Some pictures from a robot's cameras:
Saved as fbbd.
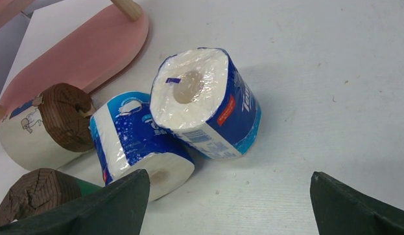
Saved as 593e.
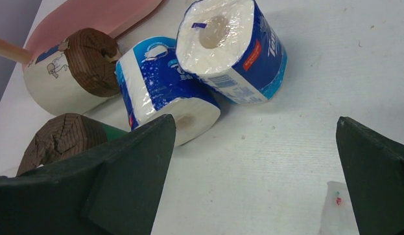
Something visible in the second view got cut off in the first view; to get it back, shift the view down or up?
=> down
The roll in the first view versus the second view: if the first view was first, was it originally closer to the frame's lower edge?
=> yes
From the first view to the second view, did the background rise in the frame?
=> yes
